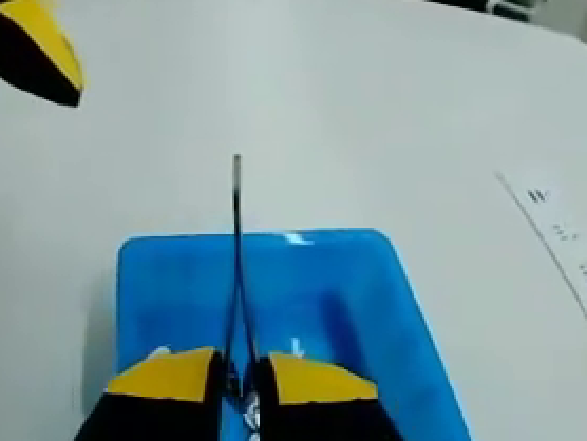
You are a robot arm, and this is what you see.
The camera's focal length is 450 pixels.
Along the viewing direction, how far away is the container at (150,281) in centimetres? Roughly is fine. Use a full sentence.
The distance from the camera to the container at (150,281) comes out to 19 cm.
Say whether the spot at pixel (70,275) sits closer to the lens than the spot at pixel (201,11) does. Reply YES or NO.
YES
How far off is the spot at pixel (260,159) from whoever took this picture in centimetres? Roughly is fine. Use a full sentence.
The depth of the spot at pixel (260,159) is 31 cm.
For the spot at pixel (482,188) and the spot at pixel (262,300), whose distance to the camera is larger? Use a full sentence.
Between the spot at pixel (262,300) and the spot at pixel (482,188), the one that lies farther from the camera is the spot at pixel (482,188).
Which of these is closer to the viewer: the spot at pixel (201,39) or the spot at pixel (488,332)? Use a full sentence.
Comparing the spot at pixel (201,39) and the spot at pixel (488,332), the smaller distance from the camera belongs to the spot at pixel (488,332).
